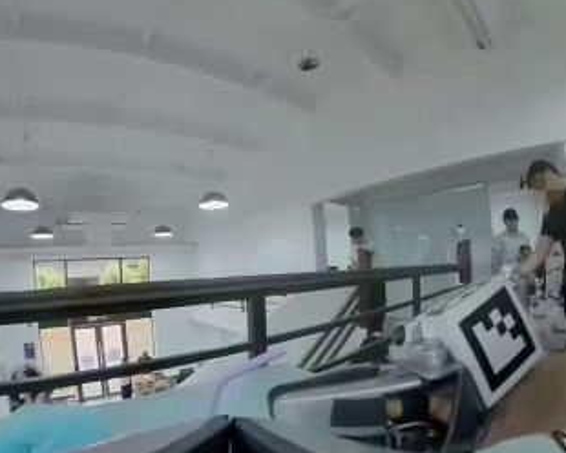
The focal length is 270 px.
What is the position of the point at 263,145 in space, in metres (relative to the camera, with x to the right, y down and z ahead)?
(-0.374, -1.728, 5.905)

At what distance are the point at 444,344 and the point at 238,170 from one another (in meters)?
6.62

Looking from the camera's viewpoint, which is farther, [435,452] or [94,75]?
[94,75]

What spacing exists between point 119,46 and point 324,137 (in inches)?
130.87

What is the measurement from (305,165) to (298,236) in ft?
4.30

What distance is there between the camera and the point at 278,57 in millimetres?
3590

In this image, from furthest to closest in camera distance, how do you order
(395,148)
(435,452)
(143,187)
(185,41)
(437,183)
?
(143,187) > (437,183) > (395,148) > (185,41) > (435,452)

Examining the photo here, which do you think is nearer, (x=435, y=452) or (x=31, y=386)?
(x=435, y=452)

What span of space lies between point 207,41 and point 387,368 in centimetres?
390.0

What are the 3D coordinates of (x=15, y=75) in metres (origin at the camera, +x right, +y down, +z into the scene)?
(-3.242, -2.173, 2.445)

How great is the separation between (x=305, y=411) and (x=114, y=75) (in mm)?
4354

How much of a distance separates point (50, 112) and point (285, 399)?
4.97 meters

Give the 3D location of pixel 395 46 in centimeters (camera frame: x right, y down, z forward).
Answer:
(148.3, -232.9, 336.1)

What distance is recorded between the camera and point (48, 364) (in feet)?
17.25

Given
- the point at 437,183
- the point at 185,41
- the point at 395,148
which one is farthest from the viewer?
the point at 437,183

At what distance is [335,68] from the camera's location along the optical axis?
3.87 meters

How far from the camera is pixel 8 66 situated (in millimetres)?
2257

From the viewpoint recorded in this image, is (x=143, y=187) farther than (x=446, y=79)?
Yes

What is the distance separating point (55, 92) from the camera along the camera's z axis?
3.04m

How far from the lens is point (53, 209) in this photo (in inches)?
202.33

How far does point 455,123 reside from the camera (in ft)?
10.86

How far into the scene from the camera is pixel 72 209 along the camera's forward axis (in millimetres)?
5374

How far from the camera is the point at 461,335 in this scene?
16.3 cm
